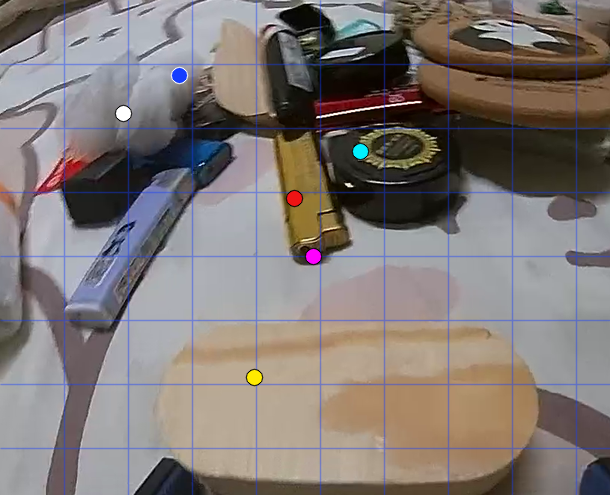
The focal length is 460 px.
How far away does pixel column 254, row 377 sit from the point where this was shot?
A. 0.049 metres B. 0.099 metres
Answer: B
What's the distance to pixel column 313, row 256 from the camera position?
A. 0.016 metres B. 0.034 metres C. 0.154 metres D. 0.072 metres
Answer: C
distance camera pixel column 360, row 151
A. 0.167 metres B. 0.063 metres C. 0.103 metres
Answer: A
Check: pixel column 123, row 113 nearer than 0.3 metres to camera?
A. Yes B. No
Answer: A
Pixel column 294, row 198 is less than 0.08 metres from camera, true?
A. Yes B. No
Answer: B
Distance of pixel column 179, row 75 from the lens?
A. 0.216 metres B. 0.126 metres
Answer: A
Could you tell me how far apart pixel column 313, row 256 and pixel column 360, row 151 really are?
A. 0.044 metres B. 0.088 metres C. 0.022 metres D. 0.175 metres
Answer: A
